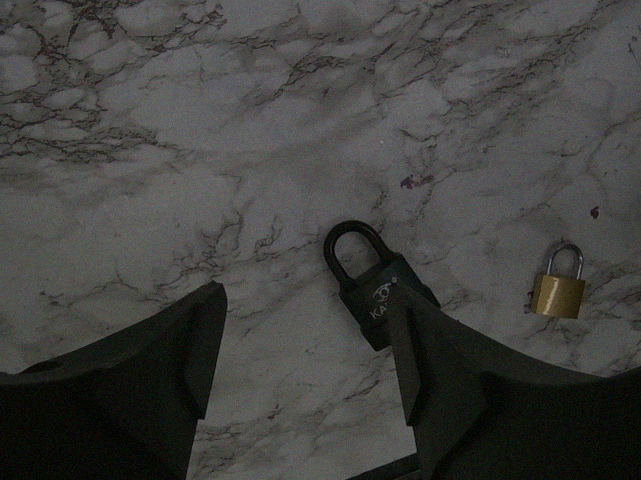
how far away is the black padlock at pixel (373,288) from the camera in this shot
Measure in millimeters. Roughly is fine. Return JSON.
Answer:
{"value_mm": 265}
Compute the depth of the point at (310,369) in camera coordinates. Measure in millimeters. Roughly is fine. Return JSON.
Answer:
{"value_mm": 296}
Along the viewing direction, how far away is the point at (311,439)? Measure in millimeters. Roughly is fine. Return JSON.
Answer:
{"value_mm": 304}
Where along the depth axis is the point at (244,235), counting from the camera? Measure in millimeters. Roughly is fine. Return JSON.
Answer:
{"value_mm": 277}
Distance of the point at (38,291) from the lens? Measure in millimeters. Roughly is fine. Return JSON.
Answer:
{"value_mm": 268}
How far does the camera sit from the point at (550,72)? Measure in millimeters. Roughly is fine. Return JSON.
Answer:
{"value_mm": 283}
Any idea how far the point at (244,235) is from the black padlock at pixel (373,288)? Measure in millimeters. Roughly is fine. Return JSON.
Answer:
{"value_mm": 97}
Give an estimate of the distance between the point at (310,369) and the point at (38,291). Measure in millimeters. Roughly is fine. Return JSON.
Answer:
{"value_mm": 199}
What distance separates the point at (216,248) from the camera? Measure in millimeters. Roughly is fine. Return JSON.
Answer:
{"value_mm": 276}
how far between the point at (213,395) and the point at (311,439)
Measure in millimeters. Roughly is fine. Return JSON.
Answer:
{"value_mm": 84}
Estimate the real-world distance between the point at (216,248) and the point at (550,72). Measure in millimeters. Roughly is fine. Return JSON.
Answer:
{"value_mm": 273}
